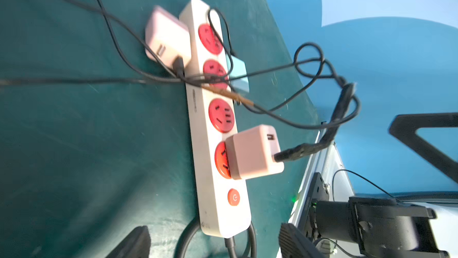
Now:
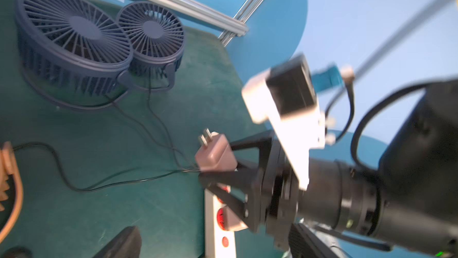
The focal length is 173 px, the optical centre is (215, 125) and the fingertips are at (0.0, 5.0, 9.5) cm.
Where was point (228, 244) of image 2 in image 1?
[238, 201]
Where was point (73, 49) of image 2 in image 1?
out of view
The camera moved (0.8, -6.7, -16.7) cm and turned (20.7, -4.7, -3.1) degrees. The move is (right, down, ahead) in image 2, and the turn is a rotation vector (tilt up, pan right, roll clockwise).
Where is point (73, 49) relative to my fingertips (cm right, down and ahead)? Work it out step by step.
In image 1: out of view, so can't triangulate
Depth by eye ≈ 20.7 cm
Right of the camera ≈ -17.0 cm
Down from the camera ≈ -8.6 cm
Offset = (right, down, depth) − fingertips = (-17.0, -8.6, 20.7) − (0.0, 5.0, 9.5) = (-17.0, -13.6, 11.2) cm
Is that point where the fingertips would close? no
